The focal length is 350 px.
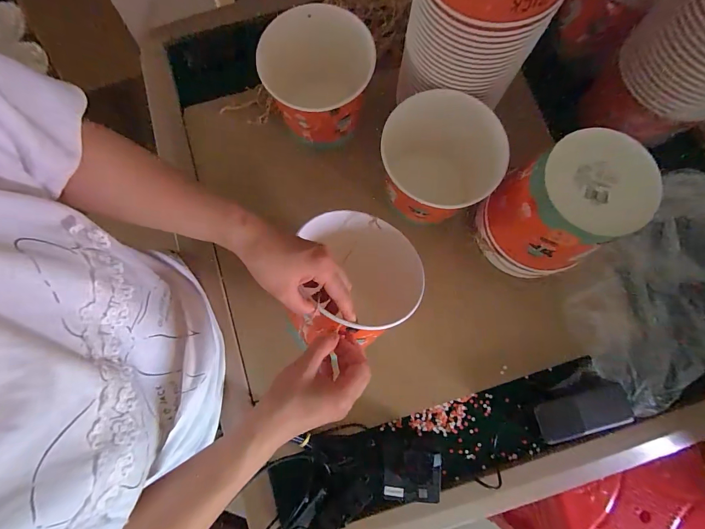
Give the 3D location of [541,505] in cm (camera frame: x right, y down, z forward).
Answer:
(39.7, 50.5, 73.4)

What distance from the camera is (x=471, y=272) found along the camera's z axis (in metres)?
0.557

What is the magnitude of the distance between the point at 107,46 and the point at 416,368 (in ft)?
2.665

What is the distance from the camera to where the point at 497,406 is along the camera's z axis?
525mm

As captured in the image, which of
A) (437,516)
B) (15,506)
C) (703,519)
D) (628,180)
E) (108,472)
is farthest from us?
(703,519)

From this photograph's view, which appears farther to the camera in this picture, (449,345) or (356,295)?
(449,345)

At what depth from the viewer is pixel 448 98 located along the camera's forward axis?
0.455 meters

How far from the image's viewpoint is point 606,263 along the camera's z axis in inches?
20.23

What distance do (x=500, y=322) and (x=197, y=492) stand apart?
1.459ft

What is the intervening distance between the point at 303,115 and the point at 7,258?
37.0 cm

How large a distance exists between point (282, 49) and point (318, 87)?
8.3 cm

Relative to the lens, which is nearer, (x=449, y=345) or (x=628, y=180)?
(x=628, y=180)

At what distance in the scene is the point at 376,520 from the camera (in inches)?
19.52

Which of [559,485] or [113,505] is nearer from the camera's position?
[113,505]

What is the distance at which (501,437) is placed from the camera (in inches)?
20.37

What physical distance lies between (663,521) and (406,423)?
553mm

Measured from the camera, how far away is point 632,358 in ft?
1.616

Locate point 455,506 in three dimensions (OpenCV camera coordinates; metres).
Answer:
(0.146, 0.342, 0.495)

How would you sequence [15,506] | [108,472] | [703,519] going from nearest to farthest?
[15,506]
[108,472]
[703,519]

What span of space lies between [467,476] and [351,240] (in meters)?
0.380

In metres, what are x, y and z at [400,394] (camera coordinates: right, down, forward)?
(0.073, 0.196, 0.529)

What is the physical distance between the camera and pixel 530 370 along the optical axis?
1.708 feet

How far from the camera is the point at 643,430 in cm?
52.0
